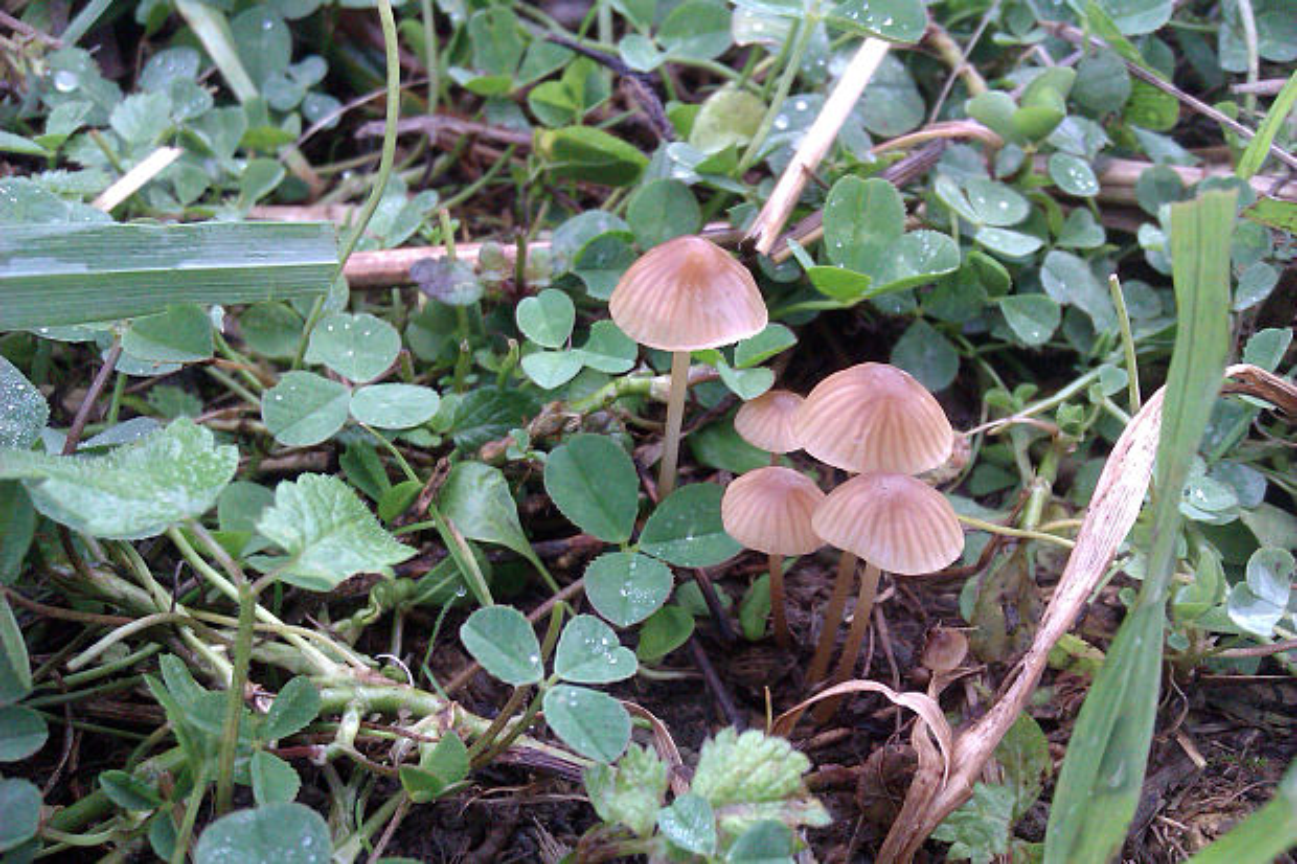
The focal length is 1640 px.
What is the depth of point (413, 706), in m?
0.25
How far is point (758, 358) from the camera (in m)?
0.28
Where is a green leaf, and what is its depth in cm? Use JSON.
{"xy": [327, 534], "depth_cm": 22.7}
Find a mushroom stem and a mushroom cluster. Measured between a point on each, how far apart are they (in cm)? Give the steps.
Mushroom stem: at (852, 639), depth ~ 26.6 cm
Mushroom cluster: at (856, 509), depth ~ 24.2 cm
Offset in the image plane ~ 2.2 cm
Depth offset = 26.6 - 24.2 = 2.4 cm
Total distance = sqrt(offset in the image plane**2 + depth offset**2) = sqrt(2.2**2 + 2.4**2) = 3.3 cm
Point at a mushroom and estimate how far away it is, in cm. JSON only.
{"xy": [869, 444], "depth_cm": 24.5}
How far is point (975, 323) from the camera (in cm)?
32.2
